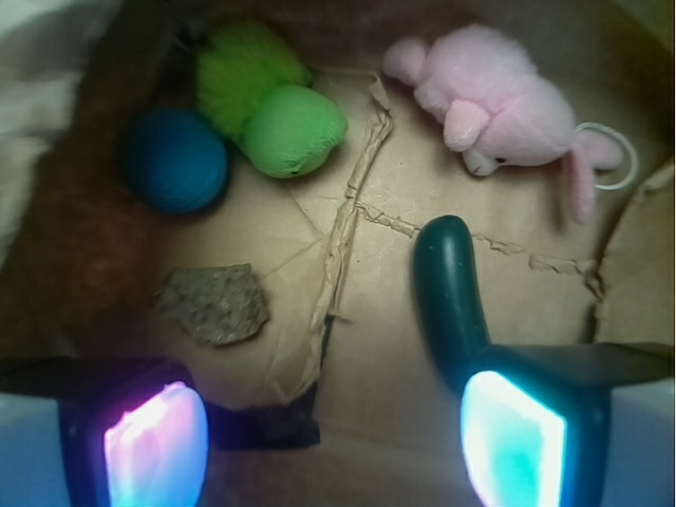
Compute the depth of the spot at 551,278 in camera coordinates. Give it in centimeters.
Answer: Its depth is about 14.3 centimeters.
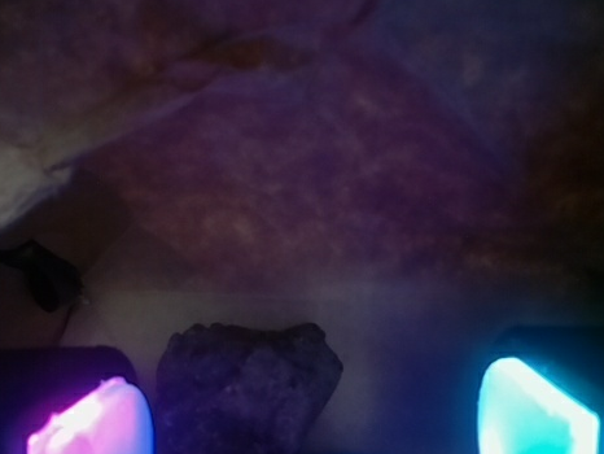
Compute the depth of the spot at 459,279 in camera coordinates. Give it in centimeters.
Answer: Its depth is about 10.0 centimeters.
